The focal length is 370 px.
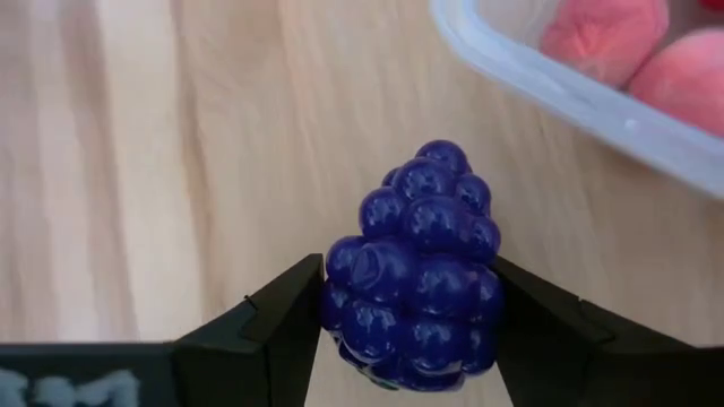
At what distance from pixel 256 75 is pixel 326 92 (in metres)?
0.033

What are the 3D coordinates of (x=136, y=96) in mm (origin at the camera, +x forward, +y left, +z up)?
(168, 105, 50)

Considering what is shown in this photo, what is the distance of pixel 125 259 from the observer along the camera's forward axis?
0.165 metres

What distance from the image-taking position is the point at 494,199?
0.409 ft

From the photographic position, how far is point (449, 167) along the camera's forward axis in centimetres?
9.6

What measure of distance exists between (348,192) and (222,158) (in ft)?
0.190

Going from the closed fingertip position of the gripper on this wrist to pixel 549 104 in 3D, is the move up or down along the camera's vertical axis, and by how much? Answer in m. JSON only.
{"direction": "up", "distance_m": 0.038}

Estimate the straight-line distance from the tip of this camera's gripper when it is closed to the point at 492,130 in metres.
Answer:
0.058

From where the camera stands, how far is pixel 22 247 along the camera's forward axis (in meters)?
0.182

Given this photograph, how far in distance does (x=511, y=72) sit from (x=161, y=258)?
15.4cm

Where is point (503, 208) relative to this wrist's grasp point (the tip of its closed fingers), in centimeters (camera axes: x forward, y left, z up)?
(1.4, -3.7, 1.7)

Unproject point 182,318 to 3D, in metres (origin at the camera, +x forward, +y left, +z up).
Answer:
(0.155, 0.077, -0.048)

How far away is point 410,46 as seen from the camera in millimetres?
135

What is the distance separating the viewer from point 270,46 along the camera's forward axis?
150mm

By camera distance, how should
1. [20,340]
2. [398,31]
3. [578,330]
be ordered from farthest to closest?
[20,340], [398,31], [578,330]

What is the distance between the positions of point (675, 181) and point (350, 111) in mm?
108

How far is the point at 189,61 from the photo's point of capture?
0.161 metres

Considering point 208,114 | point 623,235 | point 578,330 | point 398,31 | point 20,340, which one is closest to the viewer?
point 578,330

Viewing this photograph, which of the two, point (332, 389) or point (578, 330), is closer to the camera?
point (578, 330)

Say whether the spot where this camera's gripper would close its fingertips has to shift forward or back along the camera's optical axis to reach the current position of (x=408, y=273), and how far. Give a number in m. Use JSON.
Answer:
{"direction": "back", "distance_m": 0.029}

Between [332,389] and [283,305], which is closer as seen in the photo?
[283,305]

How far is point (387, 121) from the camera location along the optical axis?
13.6 cm

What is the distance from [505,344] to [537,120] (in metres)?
0.075

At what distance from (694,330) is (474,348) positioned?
0.078m

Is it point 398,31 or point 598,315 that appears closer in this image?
point 598,315

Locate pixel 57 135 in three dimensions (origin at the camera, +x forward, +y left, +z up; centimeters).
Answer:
(18.0, 15.1, 3.5)

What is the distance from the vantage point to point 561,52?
0.101 m
